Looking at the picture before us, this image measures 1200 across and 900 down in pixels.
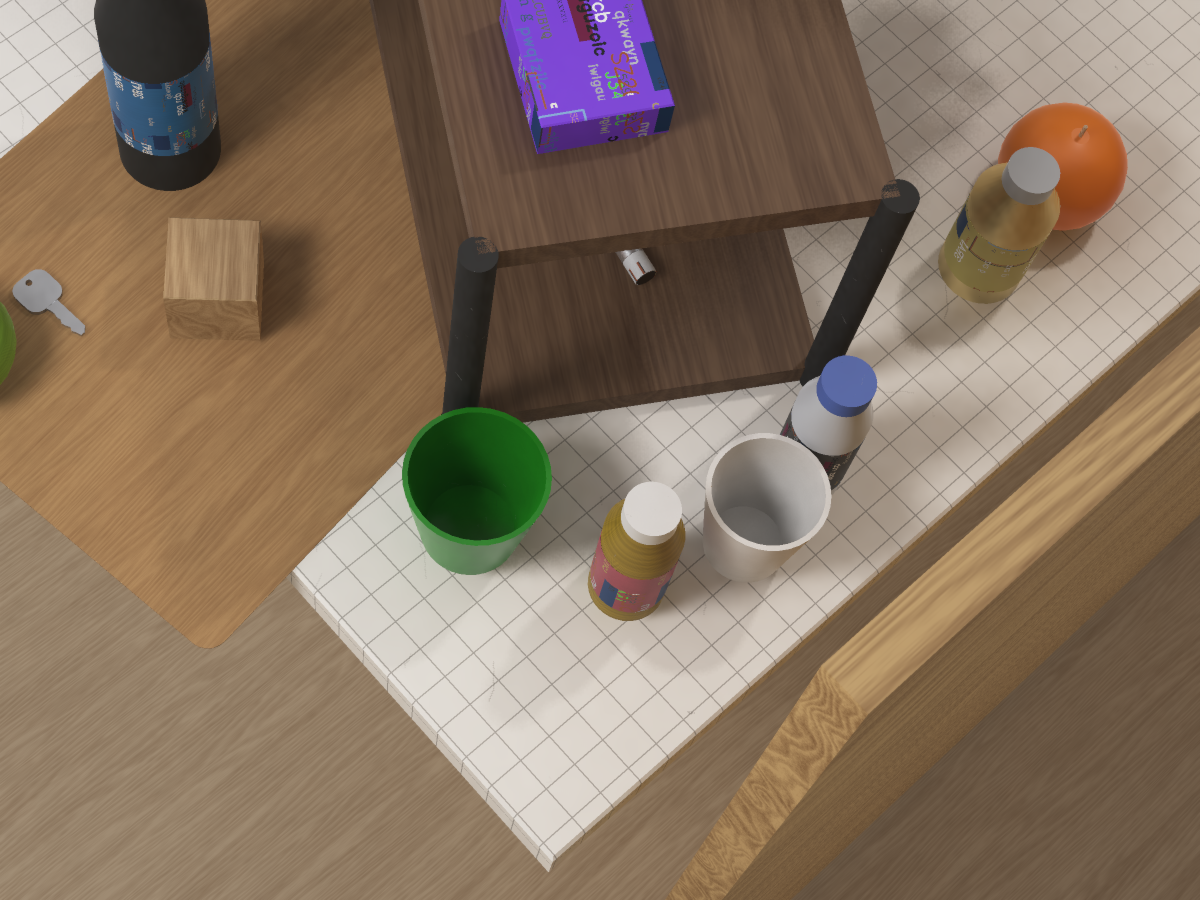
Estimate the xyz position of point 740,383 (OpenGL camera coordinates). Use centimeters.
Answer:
(8.2, 3.9, -124.5)

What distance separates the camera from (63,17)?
130.5 centimetres

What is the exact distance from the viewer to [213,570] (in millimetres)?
1176

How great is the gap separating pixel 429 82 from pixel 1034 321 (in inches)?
15.47

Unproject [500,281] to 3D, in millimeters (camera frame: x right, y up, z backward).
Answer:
(-58, 98, -1245)

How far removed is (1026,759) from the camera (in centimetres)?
206.9

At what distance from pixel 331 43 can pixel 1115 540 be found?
58.4cm

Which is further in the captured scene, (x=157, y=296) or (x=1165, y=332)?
(x=1165, y=332)

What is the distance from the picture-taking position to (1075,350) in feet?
4.23

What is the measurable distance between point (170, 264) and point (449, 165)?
7.20 inches

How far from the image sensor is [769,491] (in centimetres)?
120.2

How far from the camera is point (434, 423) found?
1140mm

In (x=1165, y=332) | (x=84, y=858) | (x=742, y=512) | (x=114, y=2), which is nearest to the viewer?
(x=114, y=2)

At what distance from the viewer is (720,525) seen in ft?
3.72

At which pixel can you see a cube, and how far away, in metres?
(214, 279), 1.189 metres

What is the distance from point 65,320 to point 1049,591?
1.963 ft

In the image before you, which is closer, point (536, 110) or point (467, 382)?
point (536, 110)

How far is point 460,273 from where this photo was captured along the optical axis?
3.394ft

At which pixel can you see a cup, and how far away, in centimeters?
(762, 505), 121.6 centimeters
